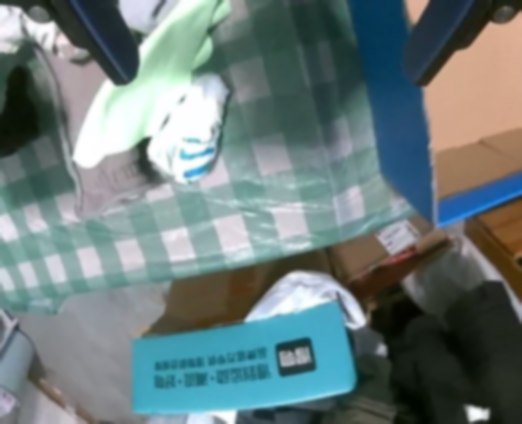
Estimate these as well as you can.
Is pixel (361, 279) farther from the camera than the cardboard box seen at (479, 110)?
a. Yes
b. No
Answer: a. Yes
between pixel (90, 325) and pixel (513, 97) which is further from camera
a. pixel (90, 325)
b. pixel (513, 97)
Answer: a. pixel (90, 325)
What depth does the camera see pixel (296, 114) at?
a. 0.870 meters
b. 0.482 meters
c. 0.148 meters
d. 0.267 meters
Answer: d. 0.267 meters
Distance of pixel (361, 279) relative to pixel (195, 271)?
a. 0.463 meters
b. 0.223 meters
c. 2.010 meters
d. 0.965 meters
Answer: a. 0.463 meters
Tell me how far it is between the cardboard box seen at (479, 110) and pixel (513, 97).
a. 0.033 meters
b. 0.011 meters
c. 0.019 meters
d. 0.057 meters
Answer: d. 0.057 meters
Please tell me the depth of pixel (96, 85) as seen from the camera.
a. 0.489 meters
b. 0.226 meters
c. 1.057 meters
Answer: b. 0.226 meters
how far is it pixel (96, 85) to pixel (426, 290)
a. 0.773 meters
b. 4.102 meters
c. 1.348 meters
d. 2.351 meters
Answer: a. 0.773 meters
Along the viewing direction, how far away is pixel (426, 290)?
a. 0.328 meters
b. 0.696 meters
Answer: b. 0.696 meters
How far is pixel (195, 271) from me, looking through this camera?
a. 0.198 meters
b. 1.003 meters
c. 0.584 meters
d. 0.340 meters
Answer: d. 0.340 meters
